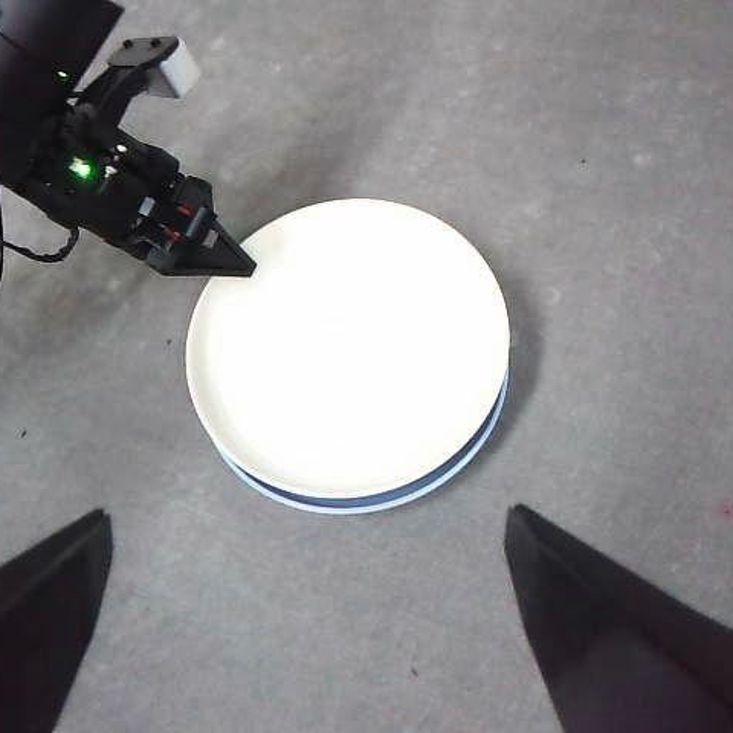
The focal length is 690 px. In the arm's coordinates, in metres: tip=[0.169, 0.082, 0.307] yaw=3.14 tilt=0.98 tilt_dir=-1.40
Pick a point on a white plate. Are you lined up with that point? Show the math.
White plate: pixel (348, 365)
Going straight down, the gripper lands at: (444, 725)
Offset right in the picture ≈ -0.036 m
Offset up in the picture ≈ 0.202 m
Picture right, in the arm's axes = (cos(yaw), sin(yaw)) = (cos(3.14), sin(3.14)) = (-1.000, 0.002)
Picture up, in the arm's axes = (-sin(yaw), cos(yaw)) = (-0.002, -1.000)
Move = offset right × picture right + offset up × picture up = -0.036 × (-1.000, 0.002) + 0.202 × (-0.002, -1.000) = (0.036, -0.202) m
Goal = tip + move = (0.169, 0.082) + (0.036, -0.202) = (0.205, -0.120) m
Length of the move = √(0.036² + (-0.202)²) = 0.205 m
Lined up (within 0.02 m)? 0.205 ≥ 0.02, so no
